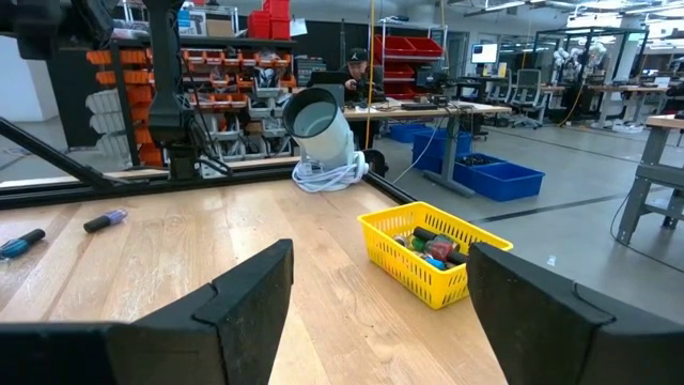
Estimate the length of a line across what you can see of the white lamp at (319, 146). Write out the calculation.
Actual size ≈ 20.0 cm
Edge pixels: (297, 93), (337, 189)
Apparent size = sqrt((337 - 297)^2 + (189 - 93)^2) = 104 px
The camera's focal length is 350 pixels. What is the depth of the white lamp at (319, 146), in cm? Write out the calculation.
Depth = focal length * actual size / apparent size = 350 * 20.0 / 104 = 67.3 cm
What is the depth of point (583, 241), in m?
2.184
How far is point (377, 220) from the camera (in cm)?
45.4
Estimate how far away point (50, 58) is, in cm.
39.4
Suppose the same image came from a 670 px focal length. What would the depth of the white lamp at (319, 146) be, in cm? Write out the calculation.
Depth = focal length * actual size / apparent size = 670 * 20.0 / 104 = 128.8 cm
